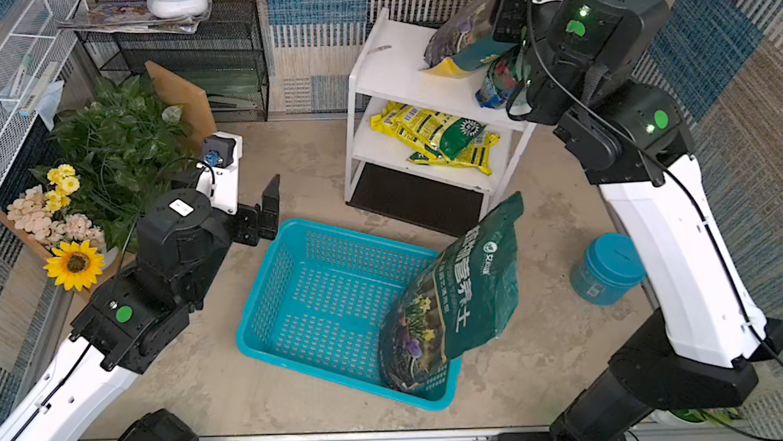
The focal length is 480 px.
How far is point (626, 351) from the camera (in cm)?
48.6
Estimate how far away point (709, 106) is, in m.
0.845
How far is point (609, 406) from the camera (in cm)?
56.6
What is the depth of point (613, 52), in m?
0.368
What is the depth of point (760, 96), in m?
0.741
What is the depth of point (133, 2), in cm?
95.9
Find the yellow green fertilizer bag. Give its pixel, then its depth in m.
(421, 128), 0.886 m
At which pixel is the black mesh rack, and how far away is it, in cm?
(226, 57), 112.9 cm
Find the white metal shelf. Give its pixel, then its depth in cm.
(420, 145), 89.1 cm
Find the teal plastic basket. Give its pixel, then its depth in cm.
(316, 298), 92.8 cm
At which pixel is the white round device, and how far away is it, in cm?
(175, 2), 87.8 cm
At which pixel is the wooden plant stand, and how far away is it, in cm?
(193, 100), 87.7 cm
